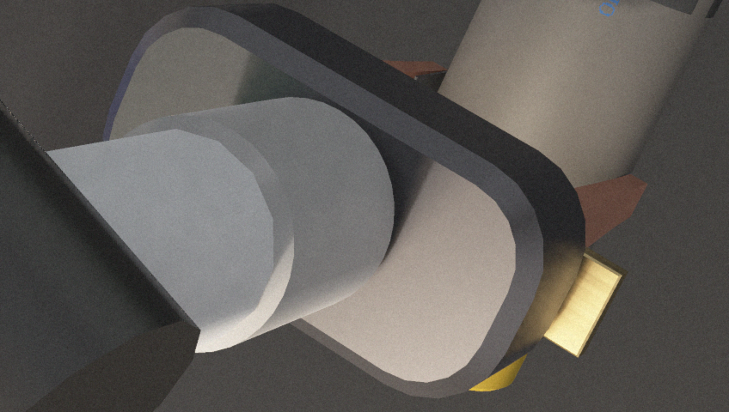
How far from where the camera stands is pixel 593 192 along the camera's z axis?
46.0cm

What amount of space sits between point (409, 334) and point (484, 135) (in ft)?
0.153

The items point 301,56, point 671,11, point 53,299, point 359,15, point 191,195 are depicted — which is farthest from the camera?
point 359,15

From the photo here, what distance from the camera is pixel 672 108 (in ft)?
2.642

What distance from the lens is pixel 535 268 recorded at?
14.47 inches

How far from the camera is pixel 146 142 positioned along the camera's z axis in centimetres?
31.8

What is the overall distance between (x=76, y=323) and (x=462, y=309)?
137mm

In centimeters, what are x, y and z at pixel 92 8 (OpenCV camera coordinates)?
(-12.4, -9.0, 81.4)

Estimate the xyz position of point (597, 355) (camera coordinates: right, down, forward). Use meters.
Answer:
(0.100, 0.064, 0.765)

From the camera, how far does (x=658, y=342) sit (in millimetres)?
768

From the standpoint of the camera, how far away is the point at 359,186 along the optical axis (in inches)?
14.10

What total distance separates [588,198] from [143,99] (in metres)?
0.120

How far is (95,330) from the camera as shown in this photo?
250 millimetres

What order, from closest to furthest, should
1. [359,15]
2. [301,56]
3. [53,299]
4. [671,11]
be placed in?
[53,299]
[301,56]
[671,11]
[359,15]

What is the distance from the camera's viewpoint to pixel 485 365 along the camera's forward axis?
37.4cm

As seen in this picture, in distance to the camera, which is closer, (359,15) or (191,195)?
(191,195)

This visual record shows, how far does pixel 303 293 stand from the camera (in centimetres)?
34.3

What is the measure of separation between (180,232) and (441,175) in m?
0.085

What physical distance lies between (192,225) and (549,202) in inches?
3.92

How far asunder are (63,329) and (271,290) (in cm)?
8.7

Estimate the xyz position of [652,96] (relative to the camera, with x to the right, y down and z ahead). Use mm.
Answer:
(79, -30, 491)

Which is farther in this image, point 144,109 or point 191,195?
point 144,109

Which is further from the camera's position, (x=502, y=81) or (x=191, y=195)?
(x=502, y=81)
